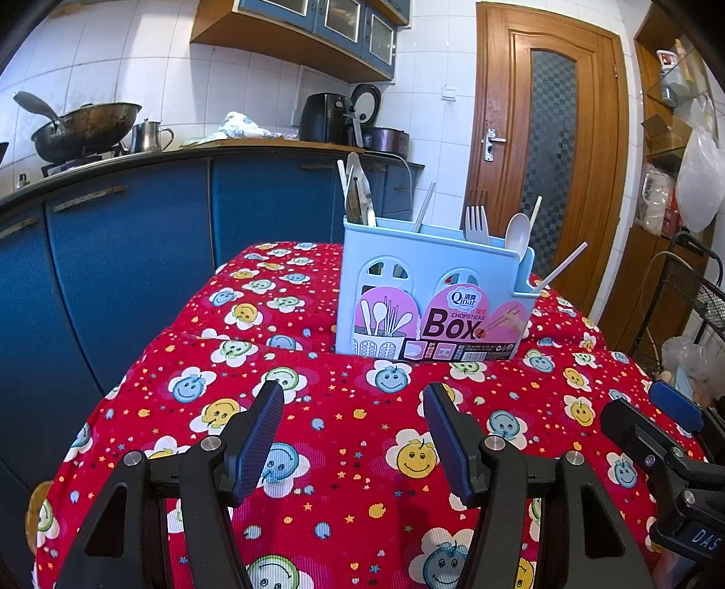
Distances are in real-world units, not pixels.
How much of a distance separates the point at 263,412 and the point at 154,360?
18.0cm

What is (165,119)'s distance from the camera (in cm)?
71.5

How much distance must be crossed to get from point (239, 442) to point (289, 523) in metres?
0.081

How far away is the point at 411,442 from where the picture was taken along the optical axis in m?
0.165

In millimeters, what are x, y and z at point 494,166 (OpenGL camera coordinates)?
(676, 665, -1262)

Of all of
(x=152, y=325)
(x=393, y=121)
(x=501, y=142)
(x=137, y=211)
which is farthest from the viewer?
(x=393, y=121)

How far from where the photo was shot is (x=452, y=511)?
119mm

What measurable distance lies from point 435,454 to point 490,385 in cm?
9.2

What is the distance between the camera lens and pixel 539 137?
42.61 inches

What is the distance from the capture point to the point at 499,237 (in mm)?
1380

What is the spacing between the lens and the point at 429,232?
10.41 inches

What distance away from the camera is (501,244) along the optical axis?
27.2cm

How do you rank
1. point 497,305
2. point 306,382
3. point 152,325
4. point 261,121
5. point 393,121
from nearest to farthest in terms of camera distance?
point 306,382 → point 497,305 → point 152,325 → point 261,121 → point 393,121

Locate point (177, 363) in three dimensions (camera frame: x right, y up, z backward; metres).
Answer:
(-0.157, -0.057, -0.201)

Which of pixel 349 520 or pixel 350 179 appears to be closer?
pixel 349 520

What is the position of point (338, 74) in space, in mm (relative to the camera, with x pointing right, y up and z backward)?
(-126, 1263, -1275)

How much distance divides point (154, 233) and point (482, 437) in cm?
62.5

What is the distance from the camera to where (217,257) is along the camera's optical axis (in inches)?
24.67

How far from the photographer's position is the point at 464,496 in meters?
0.060

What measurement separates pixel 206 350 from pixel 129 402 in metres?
0.087

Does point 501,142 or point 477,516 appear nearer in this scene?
point 477,516

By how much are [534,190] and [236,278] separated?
4.726 ft

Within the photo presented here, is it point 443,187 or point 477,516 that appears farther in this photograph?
point 443,187
